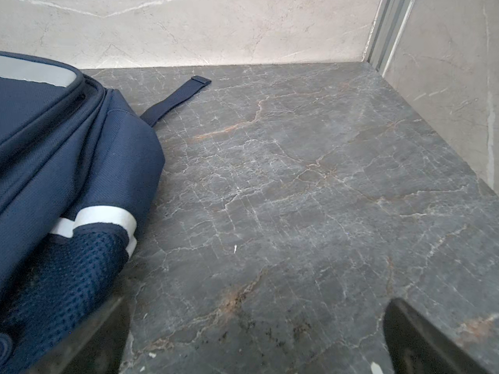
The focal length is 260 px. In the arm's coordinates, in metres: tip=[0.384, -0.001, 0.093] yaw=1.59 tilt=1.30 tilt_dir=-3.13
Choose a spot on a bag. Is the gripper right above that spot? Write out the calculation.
Bag: pixel (34, 160)
Spot straight below the gripper: (249, 367)
Error right in the image ≈ -0.141 m
Error up in the image ≈ 0.089 m
Image right, in the arm's axes = (cos(yaw), sin(yaw)) = (cos(1.59), sin(1.59)) = (-0.019, 1.000)
Image up, in the arm's axes = (-sin(yaw), cos(yaw)) = (-1.000, -0.019)
Move = error right × image right + error up × image up = -0.141 × (-0.019, 1.000) + 0.089 × (-1.000, -0.019) = (-0.086, -0.143) m
Goal = tip + move = (0.384, -0.001) + (-0.086, -0.143) = (0.298, -0.144) m
Distance to move = √((-0.086)² + (-0.143)²) = 0.167 m
Lined up (within 0.02 m)? 0.167 ≥ 0.02, so no
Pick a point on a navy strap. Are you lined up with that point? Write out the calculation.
Navy strap: pixel (197, 82)
Spot straight below the gripper: (249, 367)
Error right in the image ≈ -0.080 m
Error up in the image ≈ 0.303 m
Image right, in the arm's axes = (cos(yaw), sin(yaw)) = (cos(1.59), sin(1.59)) = (-0.019, 1.000)
Image up, in the arm's axes = (-sin(yaw), cos(yaw)) = (-1.000, -0.019)
Move = error right × image right + error up × image up = -0.080 × (-0.019, 1.000) + 0.303 × (-1.000, -0.019) = (-0.301, -0.086) m
Goal = tip + move = (0.384, -0.001) + (-0.301, -0.086) = (0.083, -0.087) m
Distance to move = √((-0.301)² + (-0.086)²) = 0.313 m
Lined up (within 0.02 m)? 0.313 ≥ 0.02, so no
